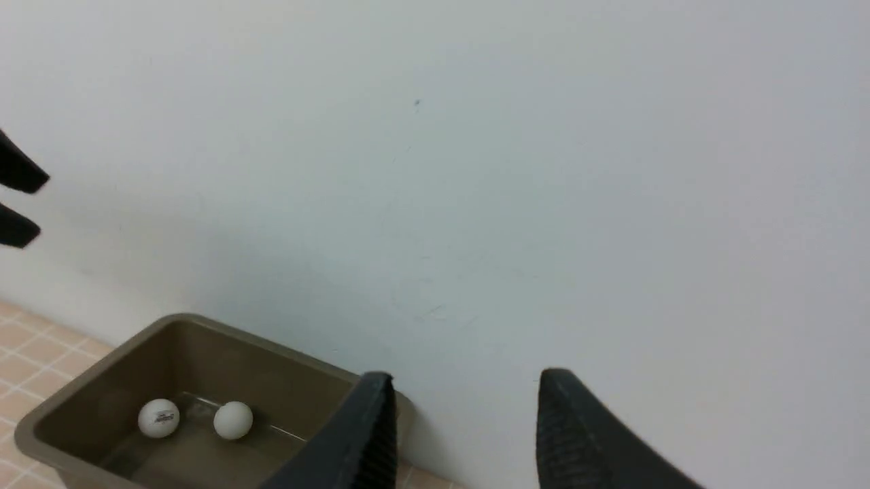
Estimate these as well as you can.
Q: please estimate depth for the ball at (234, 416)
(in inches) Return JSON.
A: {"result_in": 26.5}
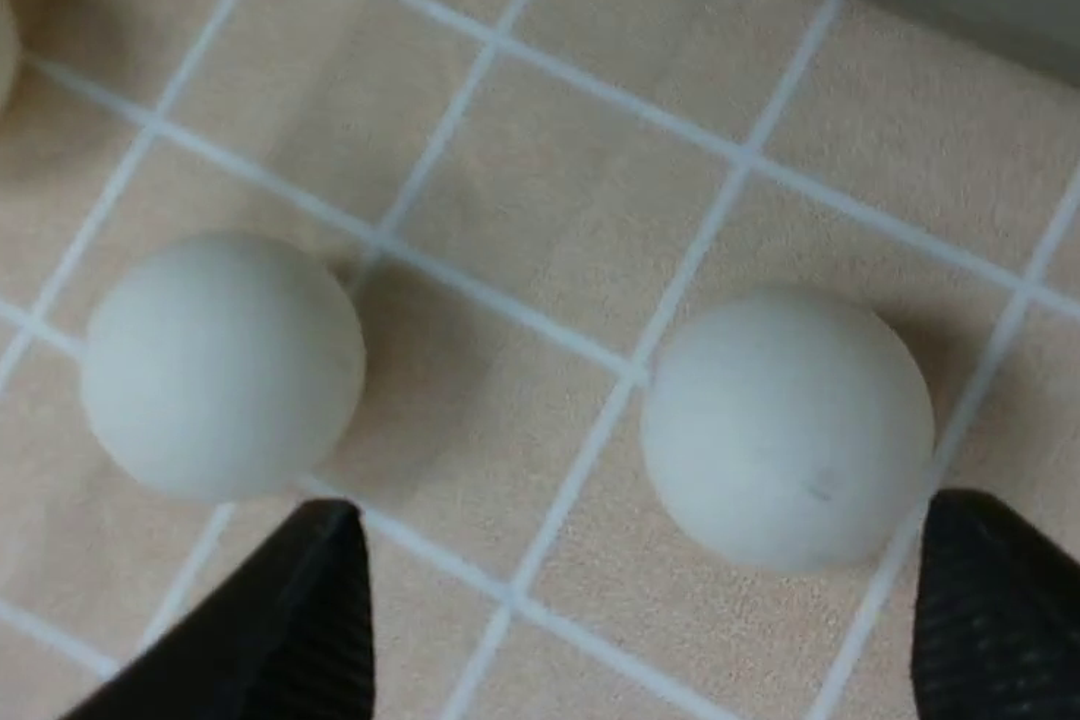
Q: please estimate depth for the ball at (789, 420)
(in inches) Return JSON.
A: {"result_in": 6.6}
